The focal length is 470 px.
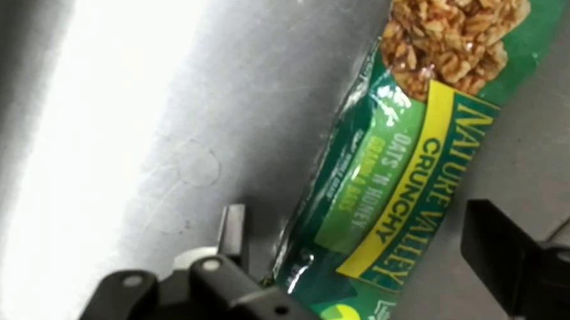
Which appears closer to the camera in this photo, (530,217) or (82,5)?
(82,5)

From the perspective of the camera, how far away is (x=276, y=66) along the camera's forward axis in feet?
0.509

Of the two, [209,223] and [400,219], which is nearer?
[400,219]

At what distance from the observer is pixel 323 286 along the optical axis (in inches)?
6.01

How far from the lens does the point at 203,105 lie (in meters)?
0.158

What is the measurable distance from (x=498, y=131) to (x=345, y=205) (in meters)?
0.063

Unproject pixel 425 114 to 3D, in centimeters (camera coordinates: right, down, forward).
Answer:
(4.0, -1.3, 13.6)

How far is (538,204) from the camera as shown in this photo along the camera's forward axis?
171 millimetres

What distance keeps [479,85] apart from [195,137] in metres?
0.091

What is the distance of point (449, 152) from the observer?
0.459 feet

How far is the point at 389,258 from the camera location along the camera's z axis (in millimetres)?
150

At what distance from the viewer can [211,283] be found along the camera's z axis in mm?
106

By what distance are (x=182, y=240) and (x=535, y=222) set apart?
13.0 cm

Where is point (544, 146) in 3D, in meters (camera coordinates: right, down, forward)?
(0.090, -0.004, 0.165)

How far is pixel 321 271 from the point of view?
151 mm

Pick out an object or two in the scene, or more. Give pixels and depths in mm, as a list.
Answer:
- green bar (410, 157): 139 mm

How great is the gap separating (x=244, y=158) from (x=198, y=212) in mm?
27

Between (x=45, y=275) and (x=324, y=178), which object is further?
(x=45, y=275)
